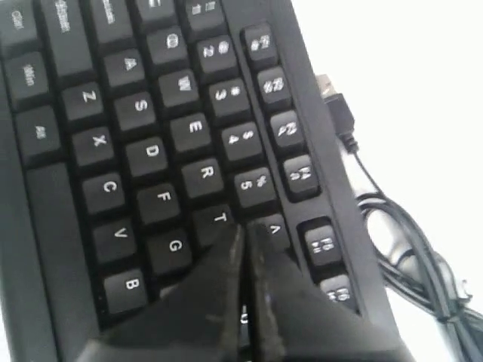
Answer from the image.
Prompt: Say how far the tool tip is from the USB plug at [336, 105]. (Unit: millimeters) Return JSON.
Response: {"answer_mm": 89}

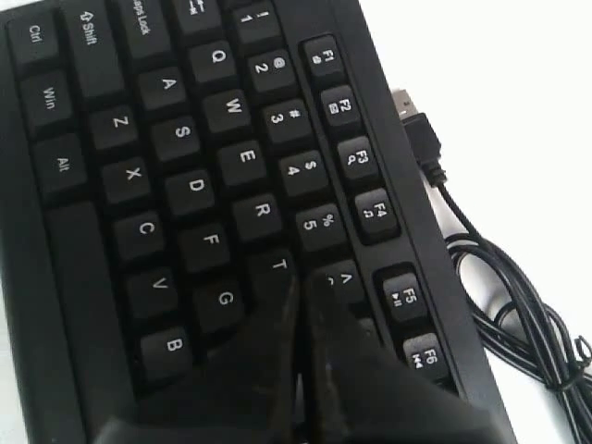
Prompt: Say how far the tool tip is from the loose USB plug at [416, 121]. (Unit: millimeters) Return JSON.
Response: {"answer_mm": 95}

